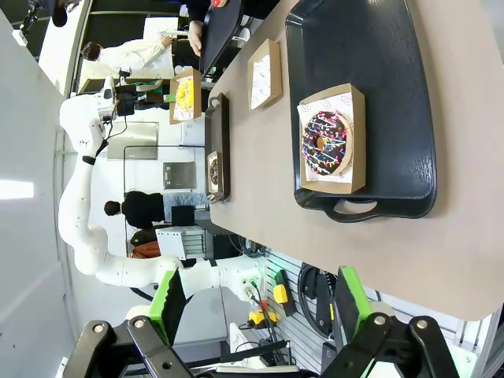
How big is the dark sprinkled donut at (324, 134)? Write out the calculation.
True size ≈ 9.2 cm
Opposite edges: (324, 111), (324, 175)
Size in pixels = 175 − 111 = 64 px
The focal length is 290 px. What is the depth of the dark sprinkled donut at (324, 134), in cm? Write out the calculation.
Distance = focal length × true size / size in pixels = 290 × 9.2 / 64 = 41.7 cm
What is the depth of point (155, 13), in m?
3.96
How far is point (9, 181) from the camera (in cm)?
206.9
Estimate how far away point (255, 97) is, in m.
0.68
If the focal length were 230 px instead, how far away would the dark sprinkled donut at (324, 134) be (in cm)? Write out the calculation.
Distance = focal length × true size / size in pixels = 230 × 9.2 / 64 = 33.1 cm
